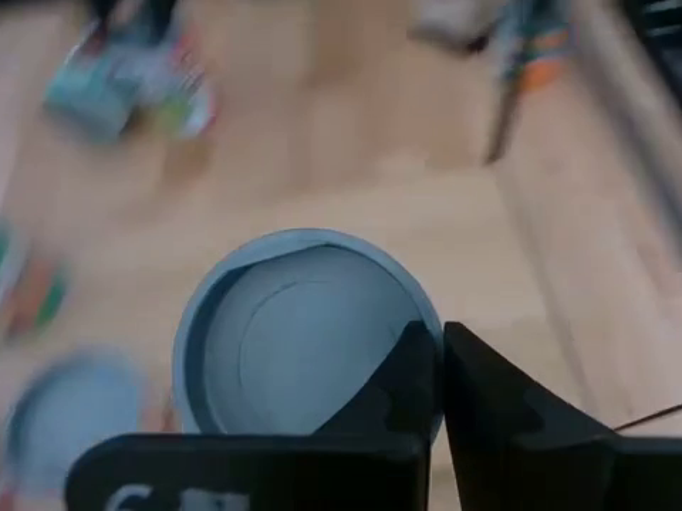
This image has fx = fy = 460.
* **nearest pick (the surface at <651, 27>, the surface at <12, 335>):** The surface at <12, 335>.
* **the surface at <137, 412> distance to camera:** 22 centimeters.
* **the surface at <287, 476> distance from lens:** 4 centimeters.
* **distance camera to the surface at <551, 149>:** 39 centimeters.
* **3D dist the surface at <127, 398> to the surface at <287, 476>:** 22 centimeters.
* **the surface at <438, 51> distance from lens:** 47 centimeters.
